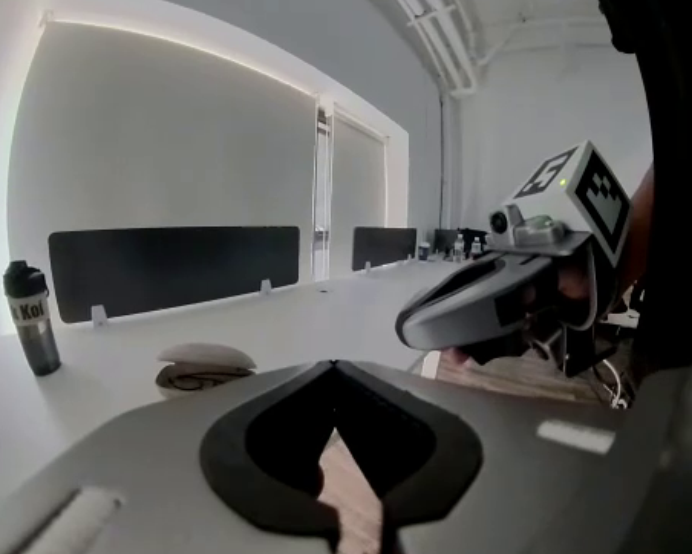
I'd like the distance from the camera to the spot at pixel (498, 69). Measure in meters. Roughly 2.319 m.
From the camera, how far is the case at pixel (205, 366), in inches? Roughly 13.0 in.
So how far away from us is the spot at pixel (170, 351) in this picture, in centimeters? Roughly 31.9 cm.
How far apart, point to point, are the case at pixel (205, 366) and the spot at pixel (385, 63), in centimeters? Roughly 219.2 cm.
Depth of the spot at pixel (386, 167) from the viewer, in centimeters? Roughly 188.1 cm.
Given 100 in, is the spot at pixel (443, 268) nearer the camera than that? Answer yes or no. Yes.
